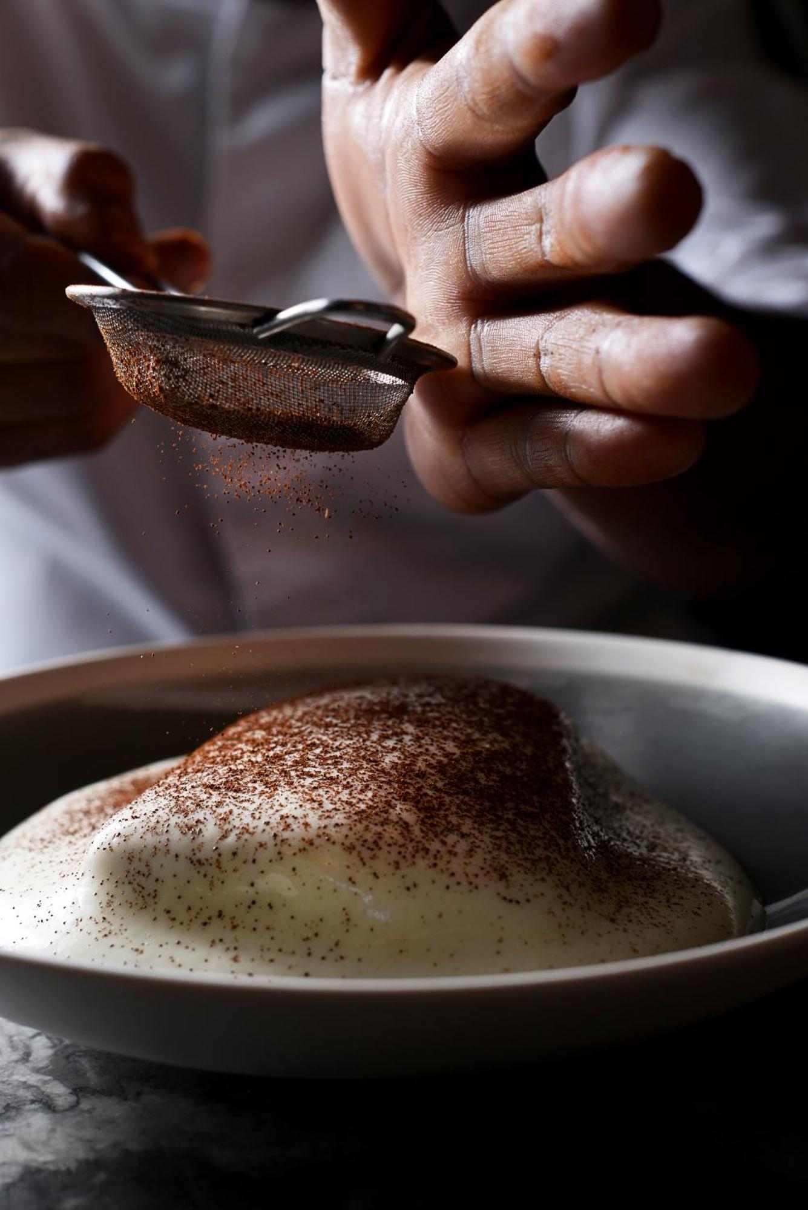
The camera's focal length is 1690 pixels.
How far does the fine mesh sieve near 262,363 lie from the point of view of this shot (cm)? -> ~32.9 centimeters
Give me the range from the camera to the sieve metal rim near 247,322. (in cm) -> ~31.3 centimeters
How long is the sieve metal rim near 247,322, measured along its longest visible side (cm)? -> ~7.3 centimeters
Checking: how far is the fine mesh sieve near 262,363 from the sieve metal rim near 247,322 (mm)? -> ~17 millimeters
